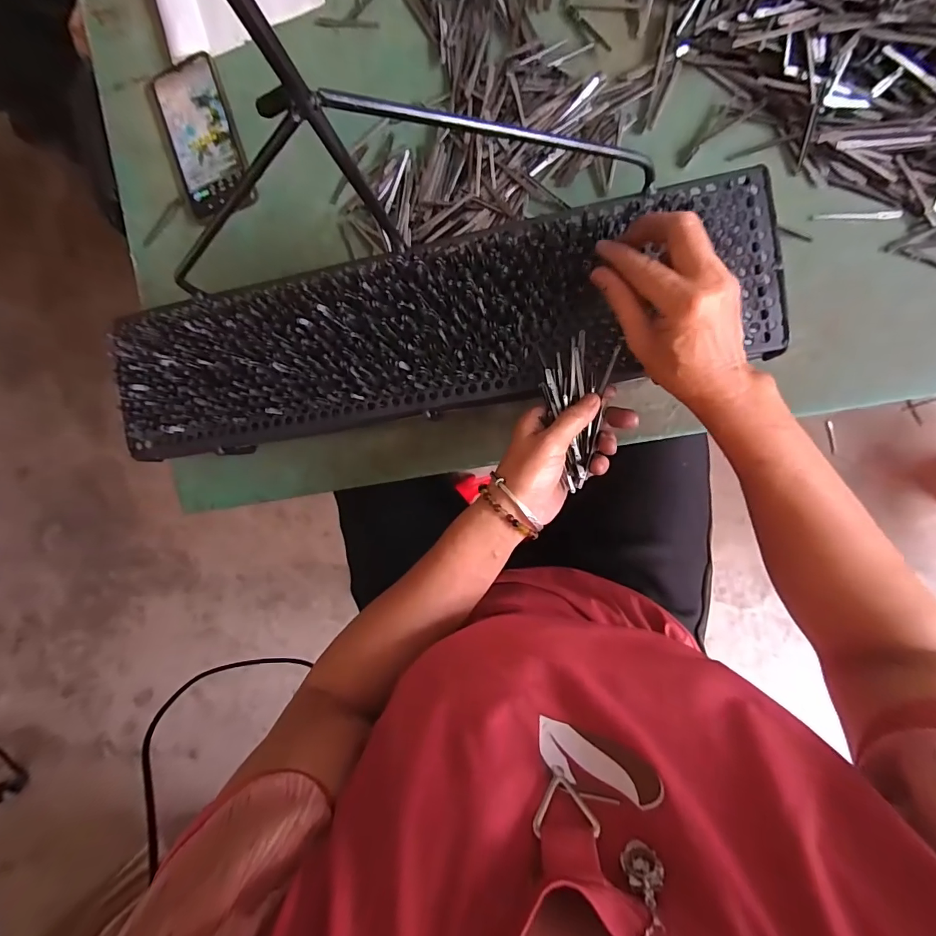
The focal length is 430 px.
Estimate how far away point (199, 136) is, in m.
0.458
